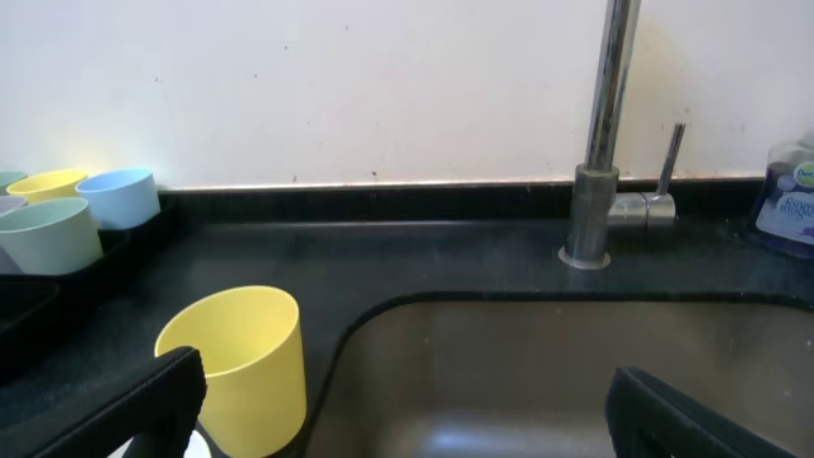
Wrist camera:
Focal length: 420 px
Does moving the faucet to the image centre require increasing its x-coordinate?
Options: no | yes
no

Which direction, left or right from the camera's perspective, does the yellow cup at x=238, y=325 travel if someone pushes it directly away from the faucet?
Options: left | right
left

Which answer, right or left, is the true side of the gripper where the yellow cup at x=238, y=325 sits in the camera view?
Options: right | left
left

